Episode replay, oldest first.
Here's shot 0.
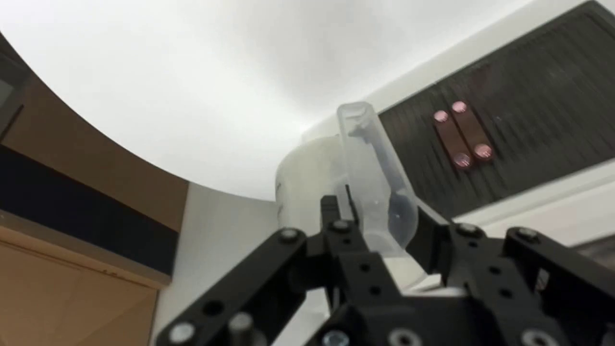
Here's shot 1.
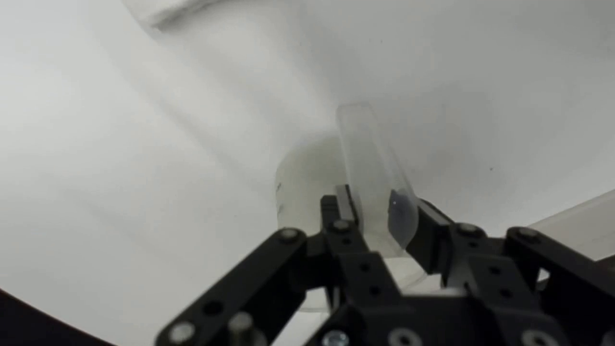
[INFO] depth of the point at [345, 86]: 21 cm
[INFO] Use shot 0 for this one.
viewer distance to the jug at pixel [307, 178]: 19 cm
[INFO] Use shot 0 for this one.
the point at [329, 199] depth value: 16 cm
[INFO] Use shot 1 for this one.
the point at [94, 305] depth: 40 cm
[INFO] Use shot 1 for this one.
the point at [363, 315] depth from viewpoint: 8 cm
